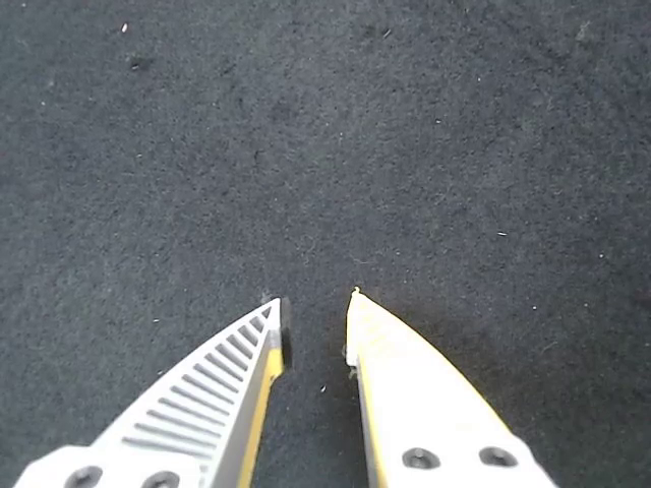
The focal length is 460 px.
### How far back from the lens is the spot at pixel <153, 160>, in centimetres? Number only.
16.2

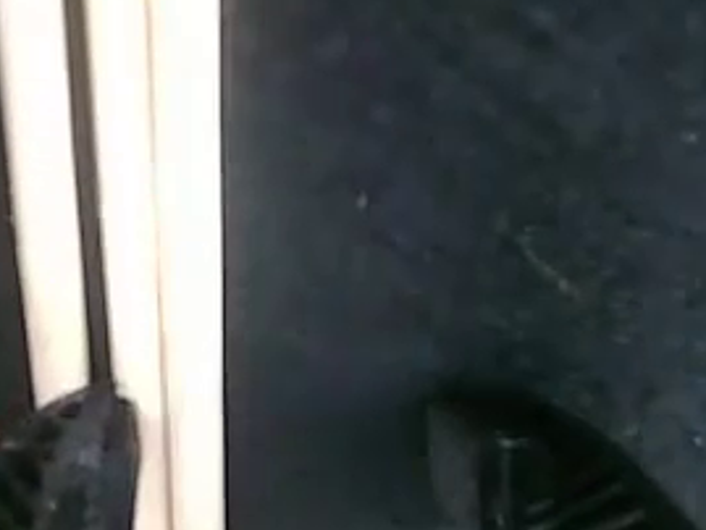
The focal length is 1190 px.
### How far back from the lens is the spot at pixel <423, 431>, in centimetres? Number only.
11.9

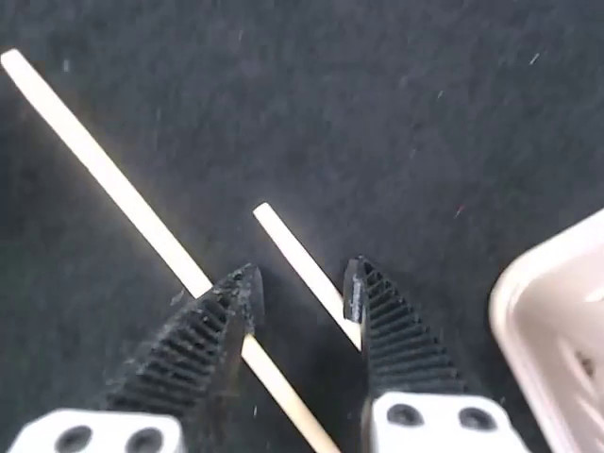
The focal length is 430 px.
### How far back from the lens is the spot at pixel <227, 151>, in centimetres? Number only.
12.2

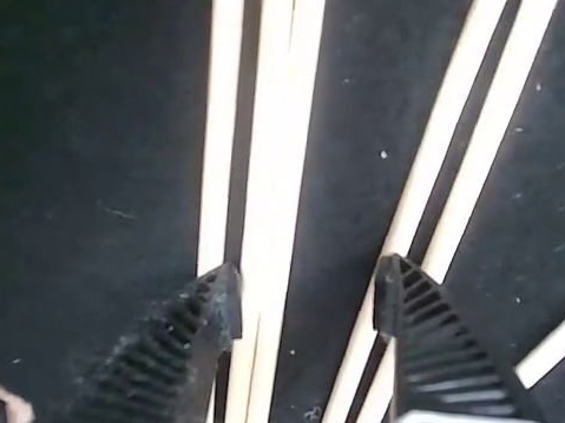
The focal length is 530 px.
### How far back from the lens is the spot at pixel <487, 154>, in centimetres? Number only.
11.2

